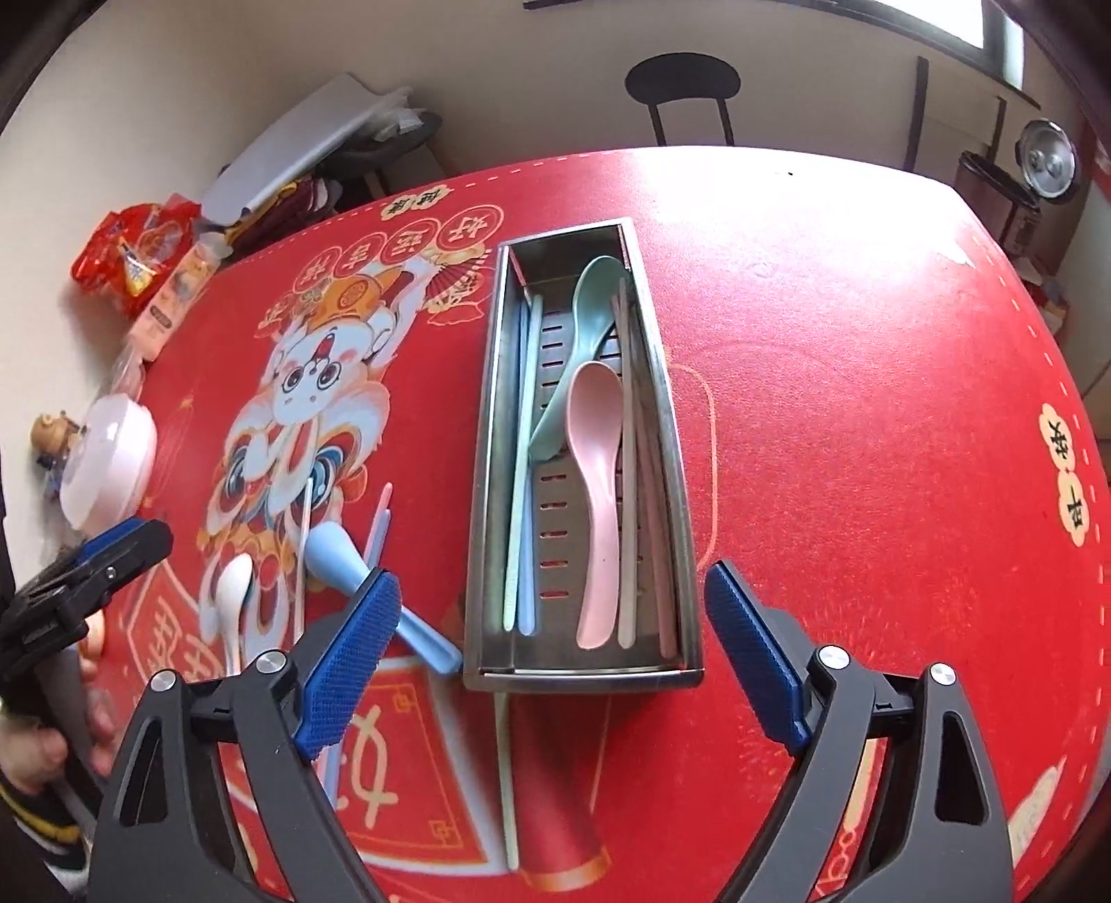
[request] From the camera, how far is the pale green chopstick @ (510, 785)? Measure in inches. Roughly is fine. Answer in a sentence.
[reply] The pale green chopstick @ (510, 785) is at a depth of 7 inches.
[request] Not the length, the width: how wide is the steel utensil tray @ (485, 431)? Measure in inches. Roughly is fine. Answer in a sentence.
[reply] The width across the steel utensil tray @ (485, 431) works out to 4 inches.
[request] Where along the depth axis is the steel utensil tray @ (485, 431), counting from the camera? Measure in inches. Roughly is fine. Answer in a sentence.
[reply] The picture puts the steel utensil tray @ (485, 431) at a depth of 8 inches.
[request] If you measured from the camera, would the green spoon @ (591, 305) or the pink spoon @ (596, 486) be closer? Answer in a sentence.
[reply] Between the green spoon @ (591, 305) and the pink spoon @ (596, 486), the lens is nearest to the pink spoon.
